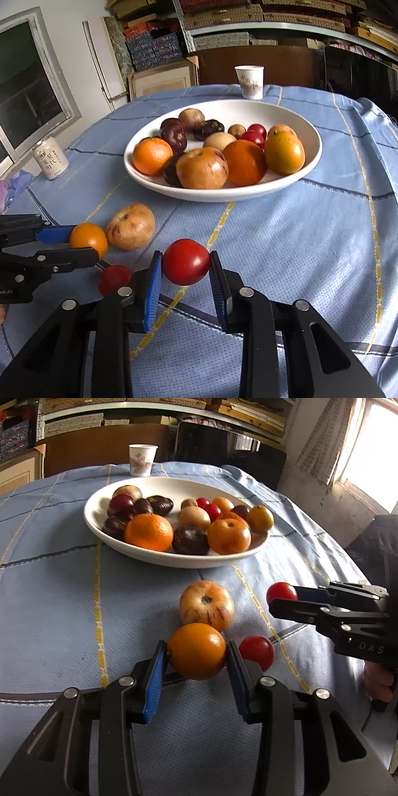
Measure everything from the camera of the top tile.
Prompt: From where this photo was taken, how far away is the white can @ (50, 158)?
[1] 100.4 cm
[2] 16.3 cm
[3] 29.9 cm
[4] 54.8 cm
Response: [3]

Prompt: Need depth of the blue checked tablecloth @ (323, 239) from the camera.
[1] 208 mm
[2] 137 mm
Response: [2]

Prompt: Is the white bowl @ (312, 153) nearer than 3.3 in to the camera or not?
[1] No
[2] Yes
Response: [1]

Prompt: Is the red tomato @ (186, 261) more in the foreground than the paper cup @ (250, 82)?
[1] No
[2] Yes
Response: [2]

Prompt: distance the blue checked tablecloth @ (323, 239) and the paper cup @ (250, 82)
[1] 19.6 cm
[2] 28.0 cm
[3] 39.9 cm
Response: [3]

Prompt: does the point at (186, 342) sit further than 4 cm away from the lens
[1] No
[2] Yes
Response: [2]

